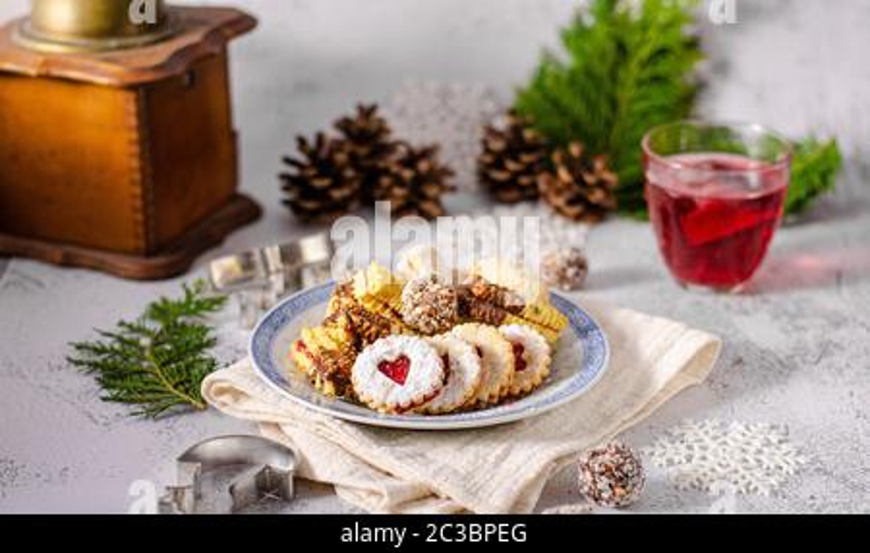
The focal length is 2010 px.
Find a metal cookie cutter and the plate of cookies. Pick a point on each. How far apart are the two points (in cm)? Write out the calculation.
Metal cookie cutter: pixel (244, 486), depth: about 101.8 cm
Plate of cookies: pixel (432, 347), depth: about 105.2 cm
Difference in the image plane: about 11.7 cm
Depth difference = 105.2 - 101.8 = 3.4 cm
Straight-line distance = sqrt(difference in the image plane^2 + depth difference^2) = sqrt(11.7^2 + 3.4^2) = 12.2 cm
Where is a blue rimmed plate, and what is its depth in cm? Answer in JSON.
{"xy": [312, 308], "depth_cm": 115.3}
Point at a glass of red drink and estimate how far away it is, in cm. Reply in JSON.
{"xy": [714, 198], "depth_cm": 123.0}
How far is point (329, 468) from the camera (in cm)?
103.3
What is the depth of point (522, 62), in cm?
150.5
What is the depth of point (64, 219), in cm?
130.1
